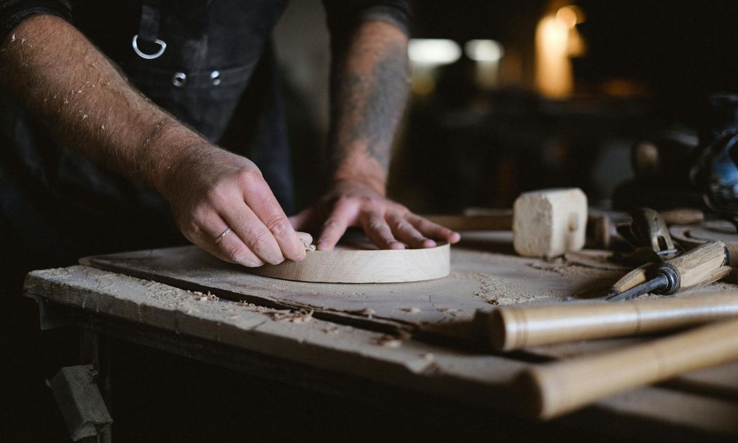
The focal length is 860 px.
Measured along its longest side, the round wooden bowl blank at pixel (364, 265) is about 210 millimetres.
